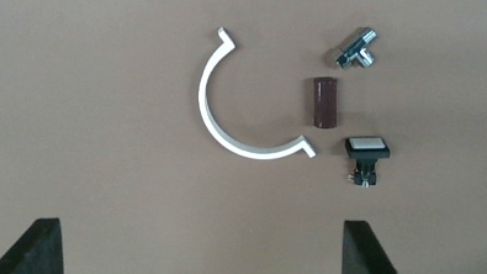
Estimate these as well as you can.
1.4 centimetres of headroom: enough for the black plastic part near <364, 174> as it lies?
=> nope
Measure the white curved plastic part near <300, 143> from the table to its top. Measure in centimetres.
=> 2.4
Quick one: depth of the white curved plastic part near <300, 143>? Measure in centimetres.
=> 60.7
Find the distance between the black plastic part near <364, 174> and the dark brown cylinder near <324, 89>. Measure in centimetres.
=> 12.7
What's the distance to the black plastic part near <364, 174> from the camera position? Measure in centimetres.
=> 61.6
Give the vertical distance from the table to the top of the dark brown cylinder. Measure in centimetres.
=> 2.5
